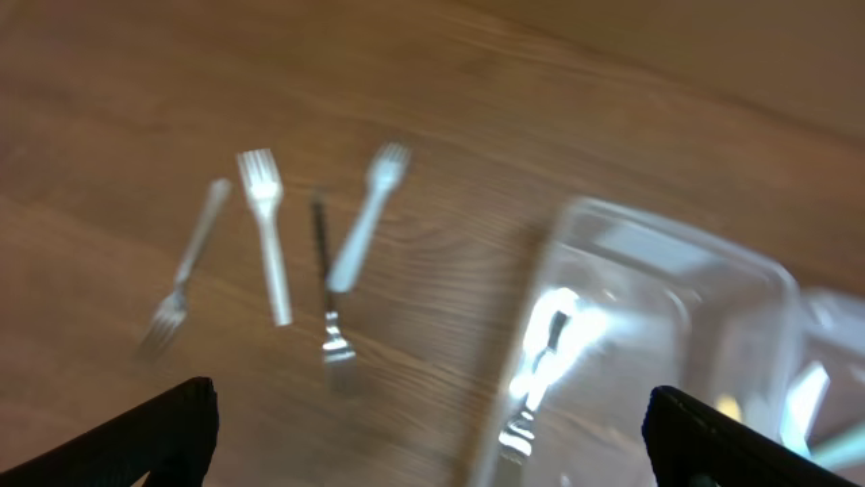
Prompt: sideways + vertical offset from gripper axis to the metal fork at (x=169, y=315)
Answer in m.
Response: left by 0.246 m, down by 0.165 m

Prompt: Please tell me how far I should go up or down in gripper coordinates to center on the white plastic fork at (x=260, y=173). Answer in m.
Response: down by 0.057 m

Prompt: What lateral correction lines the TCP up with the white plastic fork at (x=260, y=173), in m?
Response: left by 0.174 m

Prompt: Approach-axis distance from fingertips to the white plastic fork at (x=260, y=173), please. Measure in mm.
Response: 353 mm

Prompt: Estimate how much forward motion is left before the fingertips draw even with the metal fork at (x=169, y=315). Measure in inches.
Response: 10.4 in

